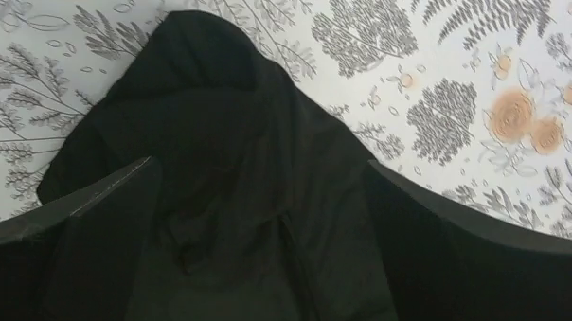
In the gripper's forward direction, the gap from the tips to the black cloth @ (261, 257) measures 10 mm.
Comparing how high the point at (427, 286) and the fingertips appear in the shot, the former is lower.
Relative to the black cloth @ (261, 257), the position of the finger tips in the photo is higher.
